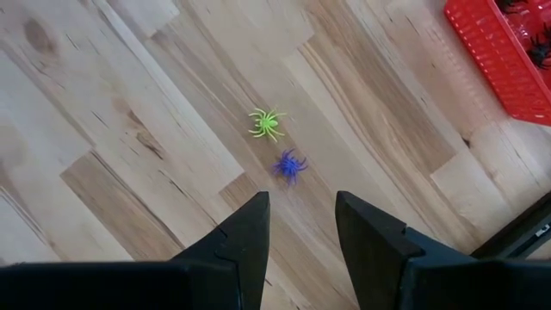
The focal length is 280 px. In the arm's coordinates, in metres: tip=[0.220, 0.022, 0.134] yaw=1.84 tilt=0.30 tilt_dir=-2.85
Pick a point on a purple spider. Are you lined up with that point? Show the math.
Purple spider: pixel (289, 166)
Spot straight below the gripper: (292, 166)
Offset right in the image ≈ -0.002 m
Offset up in the image ≈ 0.000 m
Image right, in the arm's axes = (cos(yaw), sin(yaw)) = (cos(1.84), sin(1.84)) = (-0.266, 0.964)
Image up, in the arm's axes = (-sin(yaw), cos(yaw)) = (-0.964, -0.266)
Move = offset right × image right + offset up × image up = -0.002 × (-0.266, 0.964) + 0.000 × (-0.964, -0.266) = (0.001, -0.002) m
New position = tip + move = (0.220, 0.022) + (0.001, -0.002) = (0.221, 0.020) m
Length of the move = √(0.001² + (-0.002)²) = 0.002 m
Lined up (within 0.02 m)? 0.002 < 0.02, so yes
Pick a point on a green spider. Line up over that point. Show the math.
Green spider: pixel (267, 123)
Spot straight below the gripper: (292, 166)
Offset right in the image ≈ -0.024 m
Offset up in the image ≈ 0.039 m
Image right, in the arm's axes = (cos(yaw), sin(yaw)) = (cos(1.84), sin(1.84)) = (-0.266, 0.964)
Image up, in the arm's axes = (-sin(yaw), cos(yaw)) = (-0.964, -0.266)
Move = offset right × image right + offset up × image up = -0.024 × (-0.266, 0.964) + 0.039 × (-0.964, -0.266) = (-0.031, -0.034) m
New position = tip + move = (0.220, 0.022) + (-0.031, -0.034) = (0.189, -0.012) m
Length of the move = √((-0.031)² + (-0.034)²) = 0.046 m
Lined up to begin with (within 0.02 m)? 0.046 ≥ 0.02, so no
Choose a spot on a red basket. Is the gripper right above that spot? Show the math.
Red basket: pixel (494, 34)
Spot straight below the gripper: (292, 166)
Offset right in the image ≈ 0.155 m
Offset up in the image ≈ 0.108 m
Image right, in the arm's axes = (cos(yaw), sin(yaw)) = (cos(1.84), sin(1.84)) = (-0.266, 0.964)
Image up, in the arm's axes = (-sin(yaw), cos(yaw)) = (-0.964, -0.266)
Move = offset right × image right + offset up × image up = 0.155 × (-0.266, 0.964) + 0.108 × (-0.964, -0.266) = (-0.145, 0.121) m
New position = tip + move = (0.220, 0.022) + (-0.145, 0.121) = (0.075, 0.143) m
Length of the move = √((-0.145)² + 0.121²) = 0.189 m
Lined up (within 0.02 m)? 0.189 ≥ 0.02, so no
